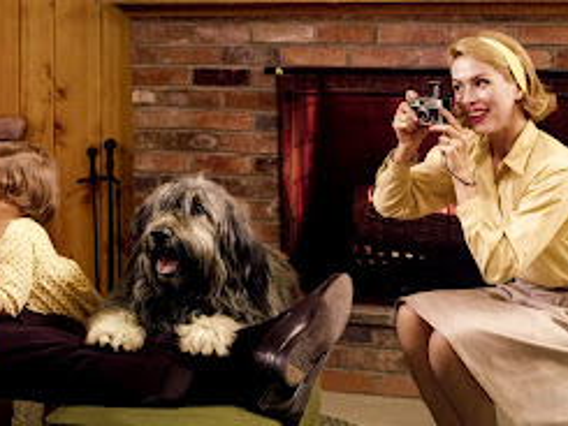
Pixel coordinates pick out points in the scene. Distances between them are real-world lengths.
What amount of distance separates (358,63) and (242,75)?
33 centimetres

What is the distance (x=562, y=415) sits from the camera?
8.60ft

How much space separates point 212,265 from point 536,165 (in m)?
0.68

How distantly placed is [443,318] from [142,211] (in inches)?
25.1

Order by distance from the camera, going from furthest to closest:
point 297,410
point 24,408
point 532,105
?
point 24,408 → point 532,105 → point 297,410

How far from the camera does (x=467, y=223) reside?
2613 mm

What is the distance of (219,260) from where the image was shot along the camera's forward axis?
2.40 m

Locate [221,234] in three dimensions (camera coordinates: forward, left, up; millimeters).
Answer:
(2394, 106, -37)

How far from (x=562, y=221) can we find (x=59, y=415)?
97 centimetres

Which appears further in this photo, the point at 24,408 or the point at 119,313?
the point at 24,408

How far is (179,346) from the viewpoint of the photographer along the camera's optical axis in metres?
2.36

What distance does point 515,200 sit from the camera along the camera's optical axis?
2.71 m

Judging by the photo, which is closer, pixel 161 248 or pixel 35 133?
pixel 161 248

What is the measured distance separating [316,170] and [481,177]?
4.26ft

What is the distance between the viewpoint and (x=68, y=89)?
4289 mm

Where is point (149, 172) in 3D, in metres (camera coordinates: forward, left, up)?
(4.14, 0.39, 0.12)

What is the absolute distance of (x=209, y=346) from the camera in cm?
233

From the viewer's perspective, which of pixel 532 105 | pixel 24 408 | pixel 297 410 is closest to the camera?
pixel 297 410

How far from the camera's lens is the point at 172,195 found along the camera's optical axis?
2.41 metres

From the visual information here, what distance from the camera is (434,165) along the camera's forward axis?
2914 mm

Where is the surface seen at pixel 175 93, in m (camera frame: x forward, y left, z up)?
(4.08, 0.31, 0.34)

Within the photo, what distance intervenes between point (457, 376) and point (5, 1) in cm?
220

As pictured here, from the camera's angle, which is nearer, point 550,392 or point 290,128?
point 550,392
